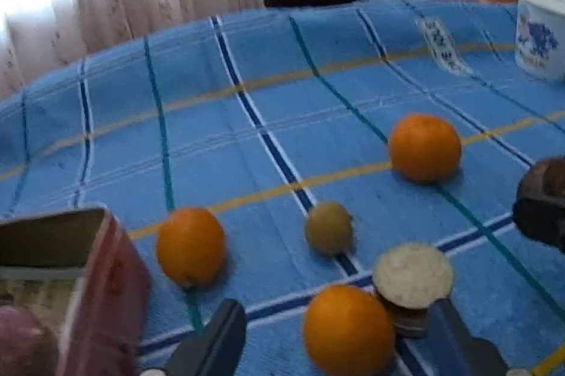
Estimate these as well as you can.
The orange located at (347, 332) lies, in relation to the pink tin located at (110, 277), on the right side of it in the image.
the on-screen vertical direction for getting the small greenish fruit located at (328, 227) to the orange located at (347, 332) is down
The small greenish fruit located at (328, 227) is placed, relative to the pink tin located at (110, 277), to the right in this shot.
